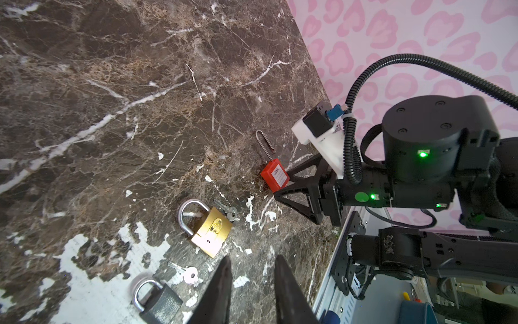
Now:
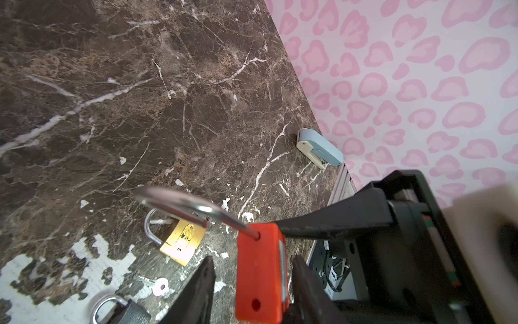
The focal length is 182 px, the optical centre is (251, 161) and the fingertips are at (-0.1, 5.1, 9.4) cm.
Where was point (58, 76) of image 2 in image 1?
[111, 80]
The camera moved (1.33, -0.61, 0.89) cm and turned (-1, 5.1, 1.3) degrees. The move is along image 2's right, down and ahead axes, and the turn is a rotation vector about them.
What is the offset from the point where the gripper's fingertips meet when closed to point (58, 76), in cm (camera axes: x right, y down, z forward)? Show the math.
Same point in image 1: (111, 80)
Lens distortion: small
Without the rotation = (111, 80) rotated by (1, -5.1, -1.3) degrees = (80, 73)
Shift in x = 80 − 58 = 22 px
Pixels from centre = 80 − 251 = -171 px
Depth = (focal length × move right − pixels from centre × move ahead) / shift = (182 × 1.33 − (-171) × 0.89) / 22 = (242.06 − (-152.19)) / 22 = 394.25 / 22 = 17.9 cm
Right of the camera ≈ -19.1 cm
Down from the camera ≈ -8.0 cm
From the fingertips = (right, down, depth) − fingertips = (-19.1, -8.0, 17.9) − (-0.1, 5.1, 9.4) = (-19.0, -13.1, 8.5) cm
Between the fingers? no
